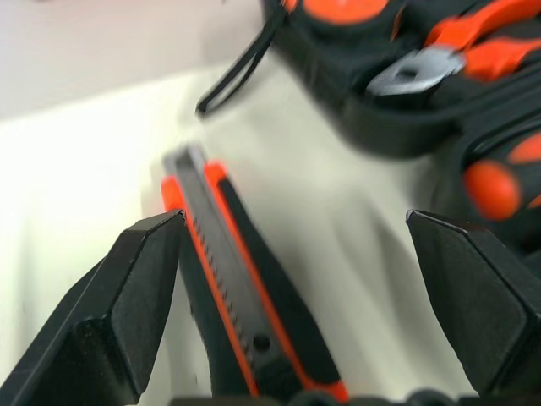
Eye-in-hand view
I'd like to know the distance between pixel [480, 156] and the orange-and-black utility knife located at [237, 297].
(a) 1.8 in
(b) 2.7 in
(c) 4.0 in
(c) 4.0 in
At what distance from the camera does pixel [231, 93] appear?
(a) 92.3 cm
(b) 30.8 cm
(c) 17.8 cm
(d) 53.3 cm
(c) 17.8 cm
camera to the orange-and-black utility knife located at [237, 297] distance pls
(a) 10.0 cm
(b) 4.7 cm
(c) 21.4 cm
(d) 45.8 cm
(a) 10.0 cm
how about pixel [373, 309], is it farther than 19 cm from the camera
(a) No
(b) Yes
(a) No
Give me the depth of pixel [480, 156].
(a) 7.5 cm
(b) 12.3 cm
(b) 12.3 cm
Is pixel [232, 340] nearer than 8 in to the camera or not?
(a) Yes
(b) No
(a) Yes
